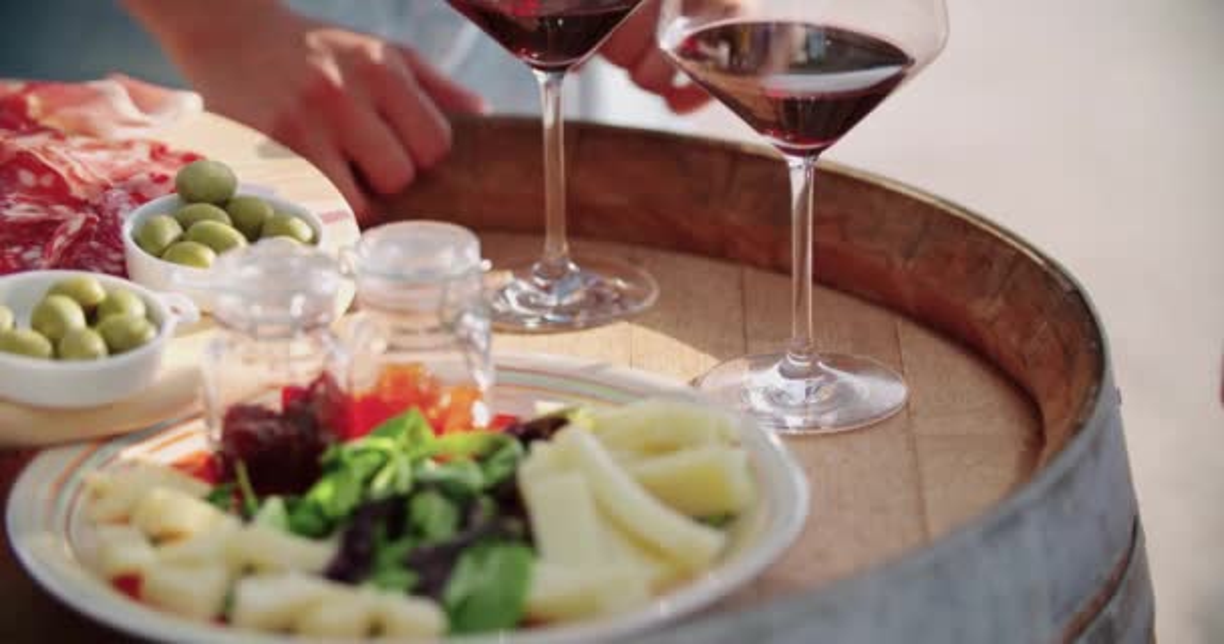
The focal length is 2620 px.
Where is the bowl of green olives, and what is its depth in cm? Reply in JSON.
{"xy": [206, 228], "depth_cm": 110.9}
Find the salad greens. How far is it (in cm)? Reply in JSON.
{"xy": [413, 516], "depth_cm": 89.0}
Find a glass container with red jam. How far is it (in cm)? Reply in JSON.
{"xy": [274, 363], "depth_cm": 97.4}
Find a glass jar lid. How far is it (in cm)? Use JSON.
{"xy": [274, 288], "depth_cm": 96.3}
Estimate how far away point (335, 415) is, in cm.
96.0
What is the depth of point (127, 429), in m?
1.00
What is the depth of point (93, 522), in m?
0.93
